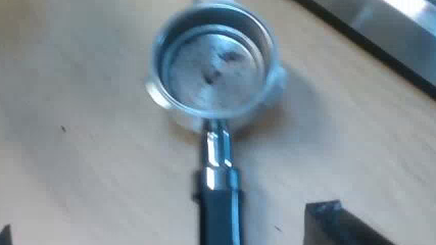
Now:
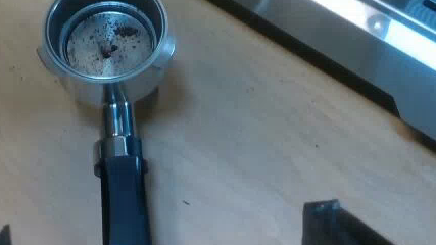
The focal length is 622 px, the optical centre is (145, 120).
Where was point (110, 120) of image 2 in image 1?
[210, 149]
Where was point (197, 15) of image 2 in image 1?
[297, 28]
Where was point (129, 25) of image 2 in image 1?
[233, 49]
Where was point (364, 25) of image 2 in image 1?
out of view
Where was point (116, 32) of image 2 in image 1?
[220, 56]
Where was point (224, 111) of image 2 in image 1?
[322, 136]
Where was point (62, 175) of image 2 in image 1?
[156, 192]
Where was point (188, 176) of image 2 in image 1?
[283, 203]
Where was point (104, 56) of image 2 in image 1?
[207, 82]
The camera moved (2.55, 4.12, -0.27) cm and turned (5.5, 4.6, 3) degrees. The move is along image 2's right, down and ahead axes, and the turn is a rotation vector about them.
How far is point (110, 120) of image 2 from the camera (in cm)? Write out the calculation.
Match in image 1: (210, 149)
Lens distortion: small
Without the rotation = (210, 149) rotated by (-5.5, -4.6, -3) degrees = (163, 207)
Shift in y = 207 - 120 = 87 px
Pixels from centre = 207 - 120 = 87 px
Depth = (focal length · move down - pixels from centre · move ahead) / shift = (622 · 4.12 - 87 · (-0.27)) / 87 = (2562.64 - (-23.49)) / 87 = 2586.13 / 87 = 29.7 cm
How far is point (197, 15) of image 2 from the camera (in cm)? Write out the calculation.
Match in image 1: (297, 28)
Lens distortion: small
Without the rotation = (297, 28) rotated by (-5.5, -4.6, -3) degrees = (240, 83)
Shift in y = 83 - 15 = 68 px
Pixels from centre = 83 - 120 = -37 px
Depth = (focal length · move down - pixels from centre · move ahead) / shift = (622 · 4.12 - (-37) · (-0.27)) / 68 = (2562.64 - 9.99) / 68 = 2552.65 / 68 = 37.5 cm
